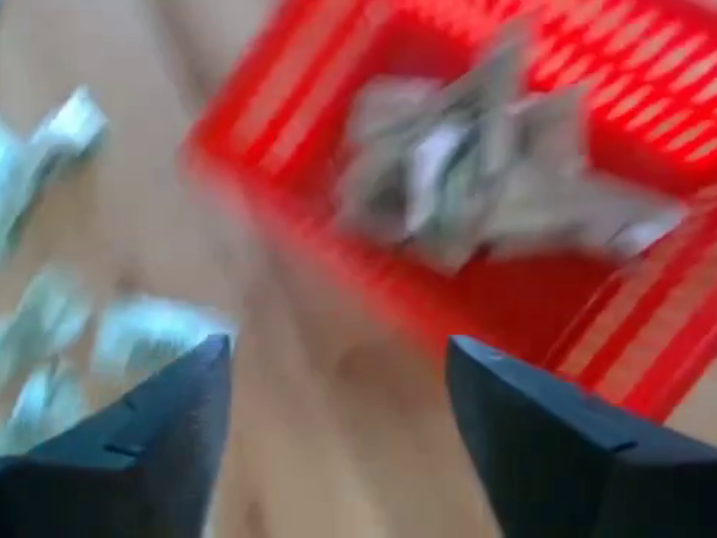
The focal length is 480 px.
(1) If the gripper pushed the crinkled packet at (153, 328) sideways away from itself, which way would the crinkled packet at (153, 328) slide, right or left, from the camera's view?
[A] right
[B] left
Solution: [B]
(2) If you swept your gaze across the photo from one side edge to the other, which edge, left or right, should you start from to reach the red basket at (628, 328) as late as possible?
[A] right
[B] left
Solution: [B]
